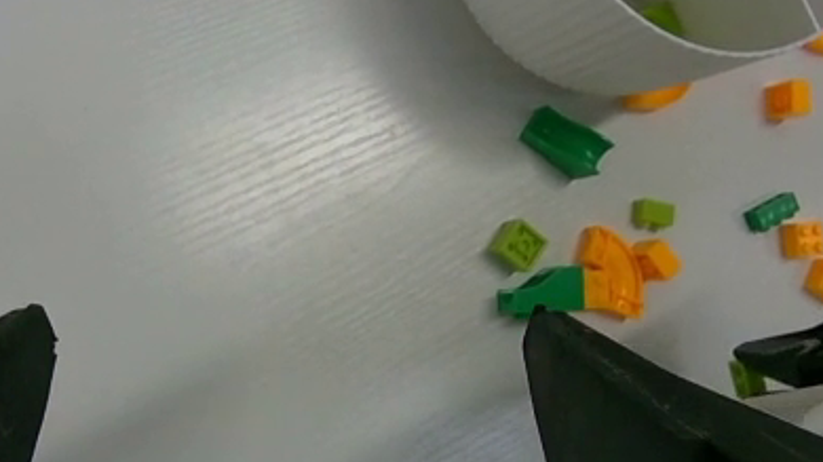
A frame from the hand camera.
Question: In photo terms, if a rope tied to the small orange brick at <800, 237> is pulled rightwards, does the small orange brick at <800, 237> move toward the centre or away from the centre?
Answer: away from the centre

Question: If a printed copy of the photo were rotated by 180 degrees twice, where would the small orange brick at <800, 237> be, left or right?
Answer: right

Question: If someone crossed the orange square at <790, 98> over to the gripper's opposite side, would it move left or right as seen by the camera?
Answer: left

